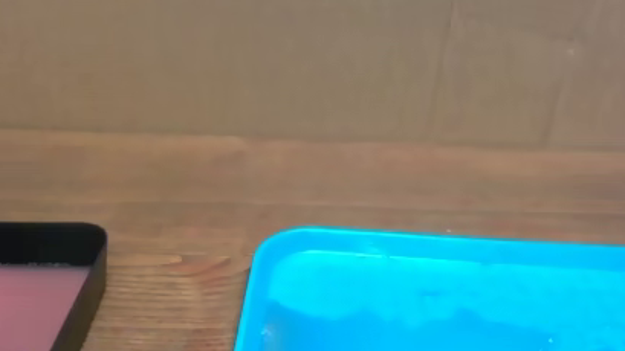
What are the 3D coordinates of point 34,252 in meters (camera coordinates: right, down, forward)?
(-0.207, 0.057, 0.354)

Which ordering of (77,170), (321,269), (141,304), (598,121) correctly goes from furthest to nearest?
(598,121) > (77,170) > (321,269) > (141,304)

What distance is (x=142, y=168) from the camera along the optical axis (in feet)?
1.73

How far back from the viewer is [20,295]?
331 millimetres

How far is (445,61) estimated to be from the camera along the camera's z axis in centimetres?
59.0

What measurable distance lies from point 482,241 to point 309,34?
0.30 meters

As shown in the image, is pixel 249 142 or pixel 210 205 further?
pixel 249 142

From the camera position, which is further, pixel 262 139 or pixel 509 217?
pixel 262 139

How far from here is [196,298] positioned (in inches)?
13.82

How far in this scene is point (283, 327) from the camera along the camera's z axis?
326 mm

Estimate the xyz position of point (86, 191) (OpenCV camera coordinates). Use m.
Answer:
(-0.224, 0.016, 0.477)

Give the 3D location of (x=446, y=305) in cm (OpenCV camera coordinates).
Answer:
(9.6, 9.4, 35.6)

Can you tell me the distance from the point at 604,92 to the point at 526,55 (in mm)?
109

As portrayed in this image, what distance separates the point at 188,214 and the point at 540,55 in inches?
17.05

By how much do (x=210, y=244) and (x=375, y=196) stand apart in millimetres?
176

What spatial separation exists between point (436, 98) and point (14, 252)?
1.549ft

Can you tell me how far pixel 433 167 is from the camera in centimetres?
56.7

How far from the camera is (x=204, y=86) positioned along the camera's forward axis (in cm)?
59.4

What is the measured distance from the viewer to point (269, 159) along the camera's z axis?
1.842 ft

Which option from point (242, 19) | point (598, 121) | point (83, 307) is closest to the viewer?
point (83, 307)

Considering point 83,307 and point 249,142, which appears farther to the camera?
point 249,142

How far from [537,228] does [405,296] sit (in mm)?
175

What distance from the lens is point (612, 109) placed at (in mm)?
619
